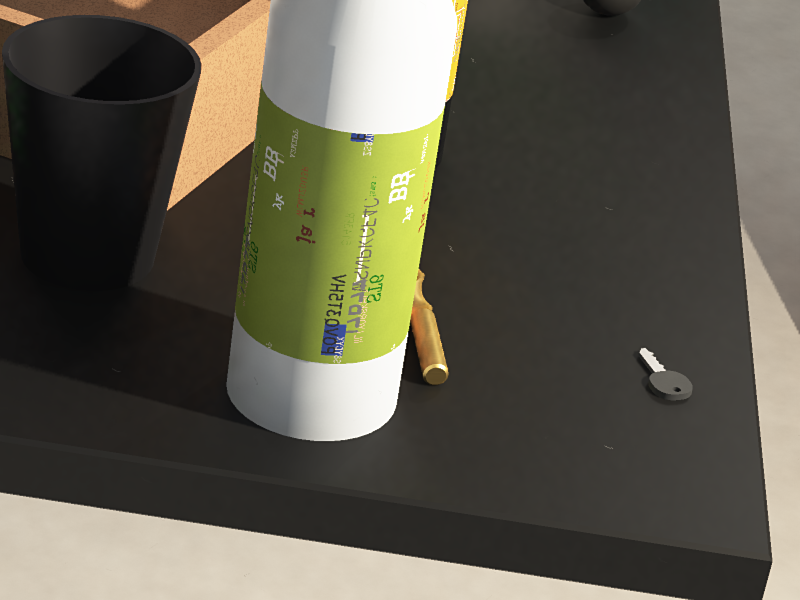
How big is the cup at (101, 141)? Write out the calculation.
Actual span ≈ 12.9 cm
Opposite edges: (101, 290), (102, 15)
Span in pixels = sqrt((102 - 101)^2 + (290 - 15)^2) = 275 px
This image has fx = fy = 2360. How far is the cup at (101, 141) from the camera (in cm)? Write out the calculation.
Distance = focal length * actual span / span in pixels = 2360 * 12.9 / 275 = 110.7 cm
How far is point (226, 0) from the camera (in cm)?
138.0
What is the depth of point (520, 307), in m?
1.134
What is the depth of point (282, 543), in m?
2.316
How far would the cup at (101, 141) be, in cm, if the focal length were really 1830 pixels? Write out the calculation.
Distance = focal length * actual span / span in pixels = 1830 * 12.9 / 275 = 85.8 cm
